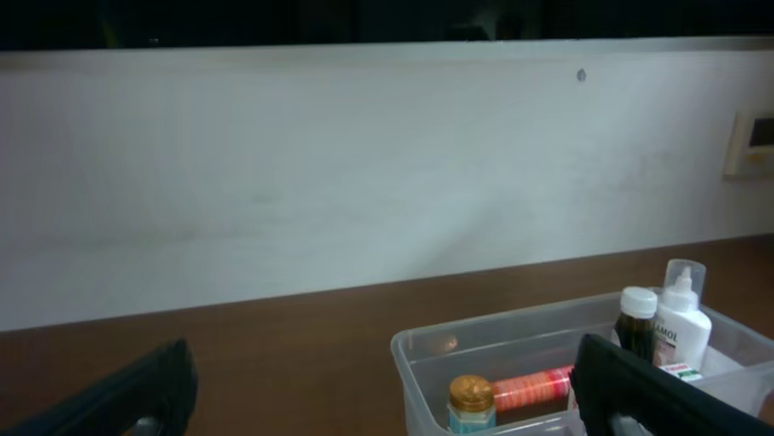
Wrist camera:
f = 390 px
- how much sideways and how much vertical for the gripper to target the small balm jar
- Right: 75 millimeters and down: 225 millimeters
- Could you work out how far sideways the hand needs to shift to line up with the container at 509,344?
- Right: 123 millimeters
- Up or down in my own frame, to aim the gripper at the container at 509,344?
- Down
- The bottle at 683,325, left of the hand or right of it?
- Right
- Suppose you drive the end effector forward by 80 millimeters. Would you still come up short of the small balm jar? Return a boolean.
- True
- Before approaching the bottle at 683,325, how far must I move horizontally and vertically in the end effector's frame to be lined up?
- Right: 285 millimeters and down: 185 millimeters
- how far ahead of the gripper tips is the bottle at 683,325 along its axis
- 222 millimeters
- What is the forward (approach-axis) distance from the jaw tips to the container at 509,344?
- 230 millimeters
